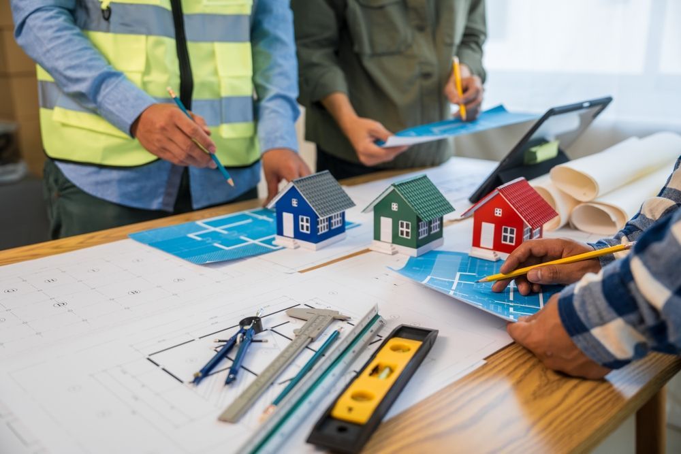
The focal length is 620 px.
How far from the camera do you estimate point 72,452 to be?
0.56m

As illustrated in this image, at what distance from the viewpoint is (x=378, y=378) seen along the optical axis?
0.66 m

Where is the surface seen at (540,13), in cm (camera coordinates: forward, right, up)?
(216, 70, 75)

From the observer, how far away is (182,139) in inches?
45.7

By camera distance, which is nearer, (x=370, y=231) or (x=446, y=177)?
(x=370, y=231)

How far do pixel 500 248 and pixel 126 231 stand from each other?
0.73 meters

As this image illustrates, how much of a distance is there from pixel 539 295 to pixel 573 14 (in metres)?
1.54

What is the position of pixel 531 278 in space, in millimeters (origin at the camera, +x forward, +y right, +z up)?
(863, 267, -72)

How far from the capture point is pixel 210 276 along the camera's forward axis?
1.00 m

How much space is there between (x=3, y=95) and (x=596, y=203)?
2629mm

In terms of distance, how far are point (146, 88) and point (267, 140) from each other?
0.29 meters

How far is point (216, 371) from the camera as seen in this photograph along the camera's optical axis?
2.27 ft

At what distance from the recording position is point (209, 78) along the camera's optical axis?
4.53ft

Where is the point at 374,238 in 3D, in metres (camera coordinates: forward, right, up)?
(1.14, 0.06, -0.02)

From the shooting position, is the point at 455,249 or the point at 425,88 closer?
the point at 455,249

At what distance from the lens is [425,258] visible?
1.07m

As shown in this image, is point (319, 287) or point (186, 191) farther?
point (186, 191)

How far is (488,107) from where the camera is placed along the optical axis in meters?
2.41

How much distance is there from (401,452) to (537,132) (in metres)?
1.06

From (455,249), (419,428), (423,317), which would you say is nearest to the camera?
(419,428)

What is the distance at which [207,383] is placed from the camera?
67 cm

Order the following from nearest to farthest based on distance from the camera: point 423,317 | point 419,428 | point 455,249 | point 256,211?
point 419,428, point 423,317, point 455,249, point 256,211

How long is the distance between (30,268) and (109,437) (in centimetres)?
56
